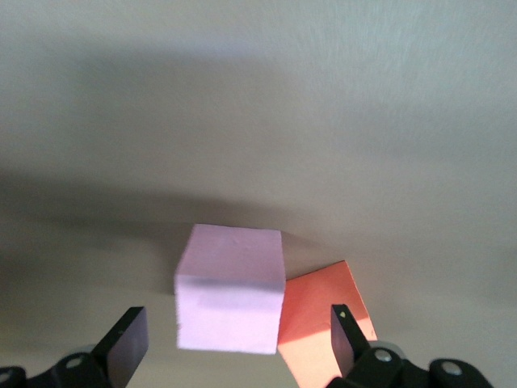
Would a block dropped immediately to the image-right of the orange block at (311, 293) crowd the space between the orange block at (311, 293) and the pink block at (230, 272)?
a: no
b: yes
a
Imagine looking back at the camera from the far side of the scene. Would the pink block at (230, 272) be on your left or right compared to the orange block at (311, 293)?
a: right
b: left
a
